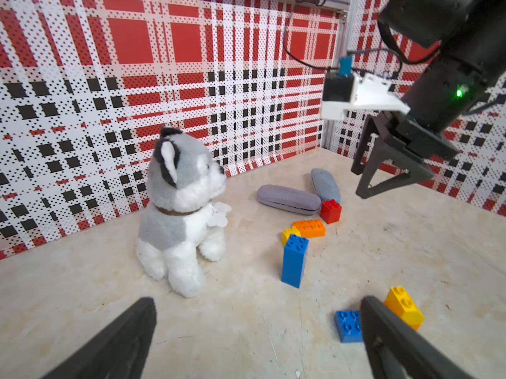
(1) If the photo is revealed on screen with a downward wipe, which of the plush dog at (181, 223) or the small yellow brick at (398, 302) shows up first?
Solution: The plush dog
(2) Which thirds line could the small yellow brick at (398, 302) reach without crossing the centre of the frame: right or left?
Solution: Right
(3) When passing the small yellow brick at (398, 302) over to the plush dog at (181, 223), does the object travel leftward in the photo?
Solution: Yes
